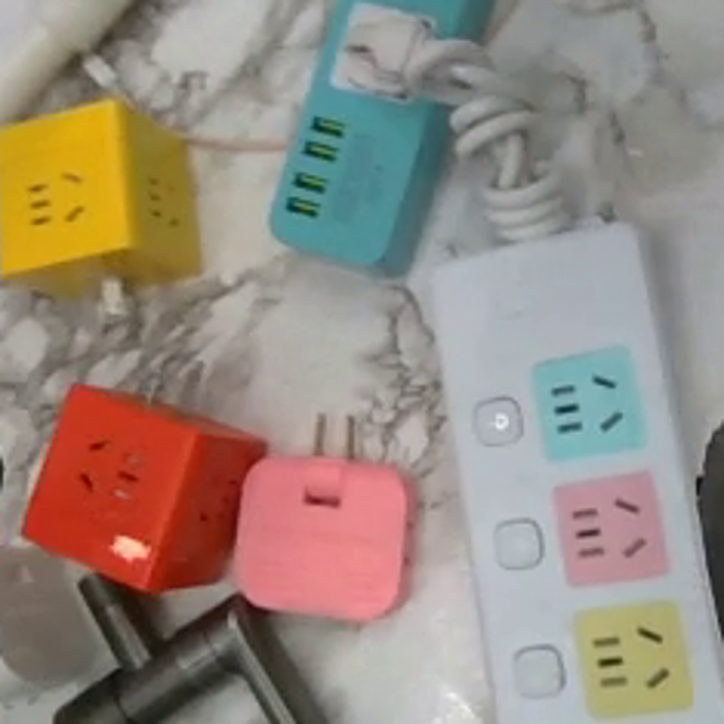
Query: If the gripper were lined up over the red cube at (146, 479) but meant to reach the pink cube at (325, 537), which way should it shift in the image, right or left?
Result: right
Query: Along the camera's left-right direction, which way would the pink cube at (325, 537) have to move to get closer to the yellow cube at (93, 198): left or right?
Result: left
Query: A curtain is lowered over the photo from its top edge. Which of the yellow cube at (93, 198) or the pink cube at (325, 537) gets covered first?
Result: the yellow cube
